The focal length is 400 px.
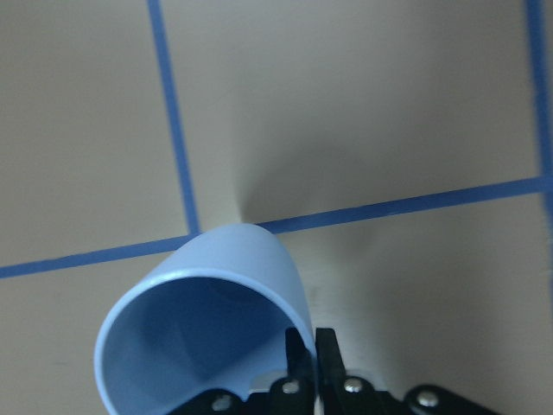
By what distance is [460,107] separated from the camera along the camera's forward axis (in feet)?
0.902

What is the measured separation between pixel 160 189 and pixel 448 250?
0.711ft

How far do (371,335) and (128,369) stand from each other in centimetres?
19.5

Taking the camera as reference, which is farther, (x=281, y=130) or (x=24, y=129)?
(x=24, y=129)

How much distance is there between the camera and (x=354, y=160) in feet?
0.949

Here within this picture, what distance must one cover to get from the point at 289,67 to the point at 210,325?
0.186 metres

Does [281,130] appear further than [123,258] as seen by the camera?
No

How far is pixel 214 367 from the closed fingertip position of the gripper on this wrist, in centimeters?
5.6

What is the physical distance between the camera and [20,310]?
34.2cm

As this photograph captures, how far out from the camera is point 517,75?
0.267 metres

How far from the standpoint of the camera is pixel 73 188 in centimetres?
32.3

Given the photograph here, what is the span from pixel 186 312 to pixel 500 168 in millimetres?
224

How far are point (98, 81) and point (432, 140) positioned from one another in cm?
24.9

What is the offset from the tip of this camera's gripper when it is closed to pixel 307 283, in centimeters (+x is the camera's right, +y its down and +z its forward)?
(0.9, -0.2, 14.1)

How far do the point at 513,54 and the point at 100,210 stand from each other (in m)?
0.322

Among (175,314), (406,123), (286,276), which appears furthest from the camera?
(406,123)

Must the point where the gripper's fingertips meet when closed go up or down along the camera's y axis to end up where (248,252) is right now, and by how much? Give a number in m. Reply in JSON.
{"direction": "up", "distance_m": 0.040}

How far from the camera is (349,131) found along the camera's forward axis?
0.289 meters

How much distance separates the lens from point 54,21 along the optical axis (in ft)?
0.988

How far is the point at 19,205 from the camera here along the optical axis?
0.332m

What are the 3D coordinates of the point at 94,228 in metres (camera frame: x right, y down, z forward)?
(-0.148, 0.016, 0.322)

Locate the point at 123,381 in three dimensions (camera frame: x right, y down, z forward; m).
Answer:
(-0.057, 0.064, 0.148)

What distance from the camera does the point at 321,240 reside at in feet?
0.967

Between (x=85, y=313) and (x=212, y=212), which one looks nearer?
(x=212, y=212)

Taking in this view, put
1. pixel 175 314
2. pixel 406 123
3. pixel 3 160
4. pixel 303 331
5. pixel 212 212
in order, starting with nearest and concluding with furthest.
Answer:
pixel 303 331
pixel 175 314
pixel 406 123
pixel 212 212
pixel 3 160

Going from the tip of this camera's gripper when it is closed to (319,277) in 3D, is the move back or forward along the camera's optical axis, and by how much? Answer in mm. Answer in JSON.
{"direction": "forward", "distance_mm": 138}

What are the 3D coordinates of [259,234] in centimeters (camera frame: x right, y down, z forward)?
(-1.0, 1.4, 21.5)
